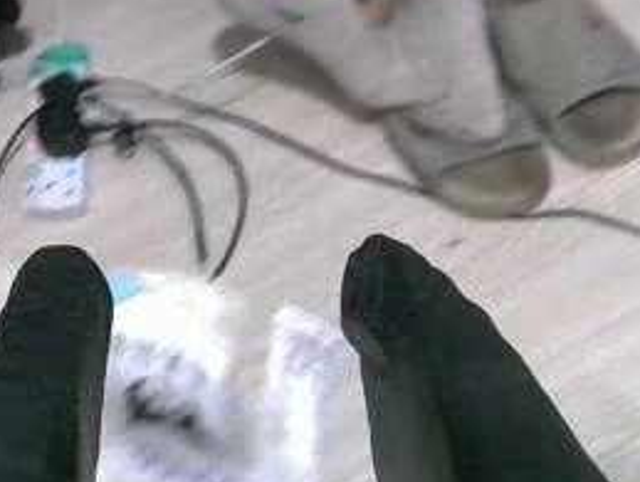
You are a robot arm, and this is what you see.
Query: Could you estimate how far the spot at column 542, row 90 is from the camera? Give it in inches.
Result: Its depth is about 34.0 in.
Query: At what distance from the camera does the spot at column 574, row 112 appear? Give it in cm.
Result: Around 86.9 cm.
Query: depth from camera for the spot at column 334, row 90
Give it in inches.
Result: Roughly 36.6 in.
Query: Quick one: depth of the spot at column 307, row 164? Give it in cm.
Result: 89.8 cm or so.
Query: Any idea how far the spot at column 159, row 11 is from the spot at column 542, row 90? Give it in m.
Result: Close to 0.378 m.
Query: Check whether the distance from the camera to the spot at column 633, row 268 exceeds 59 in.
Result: no
